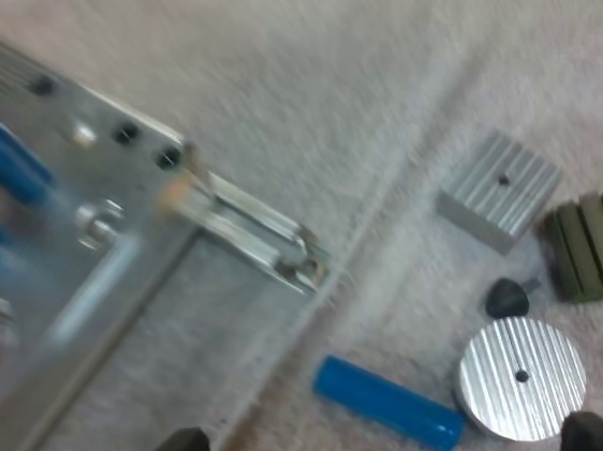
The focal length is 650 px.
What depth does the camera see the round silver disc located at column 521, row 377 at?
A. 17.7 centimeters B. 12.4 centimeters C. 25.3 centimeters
C
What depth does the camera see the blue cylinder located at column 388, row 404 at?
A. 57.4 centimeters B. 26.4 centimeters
B
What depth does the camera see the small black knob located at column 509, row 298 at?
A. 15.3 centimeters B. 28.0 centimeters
B
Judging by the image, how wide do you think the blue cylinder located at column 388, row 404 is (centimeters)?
1.6 centimeters
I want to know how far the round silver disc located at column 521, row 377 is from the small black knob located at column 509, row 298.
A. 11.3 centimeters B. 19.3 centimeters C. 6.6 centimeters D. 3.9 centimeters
D
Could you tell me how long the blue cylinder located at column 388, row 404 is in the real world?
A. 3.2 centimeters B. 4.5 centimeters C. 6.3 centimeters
C
